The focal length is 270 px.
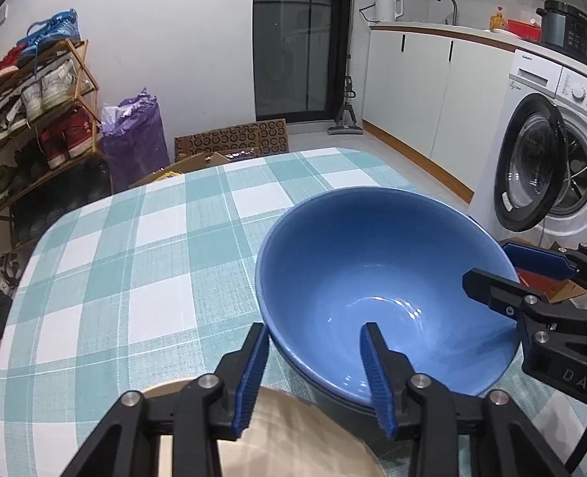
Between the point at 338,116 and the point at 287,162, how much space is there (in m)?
1.590

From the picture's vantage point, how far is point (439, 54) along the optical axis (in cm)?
102.4

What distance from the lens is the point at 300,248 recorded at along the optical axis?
19.3 cm

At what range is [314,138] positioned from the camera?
1807mm

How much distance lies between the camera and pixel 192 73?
88.8 cm

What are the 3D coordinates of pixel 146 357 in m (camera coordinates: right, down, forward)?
(-0.137, 0.105, 0.204)

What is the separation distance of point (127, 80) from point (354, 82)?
1.531 m

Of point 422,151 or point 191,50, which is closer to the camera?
point 191,50

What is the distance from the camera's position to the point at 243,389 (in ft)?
0.243

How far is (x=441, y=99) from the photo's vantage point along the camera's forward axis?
1.146 meters

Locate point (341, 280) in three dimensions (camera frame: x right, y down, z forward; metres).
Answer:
(0.039, 0.034, 0.219)

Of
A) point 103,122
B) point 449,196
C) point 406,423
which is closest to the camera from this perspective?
point 406,423

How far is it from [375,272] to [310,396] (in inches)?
4.61

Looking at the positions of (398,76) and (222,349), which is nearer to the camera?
(222,349)

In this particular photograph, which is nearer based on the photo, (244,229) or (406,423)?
(406,423)

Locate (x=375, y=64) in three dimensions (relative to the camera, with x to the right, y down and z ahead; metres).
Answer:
(0.546, -1.251, 1.561)

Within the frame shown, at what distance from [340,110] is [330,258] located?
6.191ft

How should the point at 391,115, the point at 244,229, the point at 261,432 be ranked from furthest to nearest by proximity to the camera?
the point at 391,115 > the point at 244,229 > the point at 261,432

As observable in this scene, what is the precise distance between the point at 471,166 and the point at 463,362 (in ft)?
4.265

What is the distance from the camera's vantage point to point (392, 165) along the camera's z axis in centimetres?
150.3

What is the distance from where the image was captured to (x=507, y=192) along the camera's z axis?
2.439ft

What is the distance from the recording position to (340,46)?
4.997ft

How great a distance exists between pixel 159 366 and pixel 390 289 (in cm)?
21.5
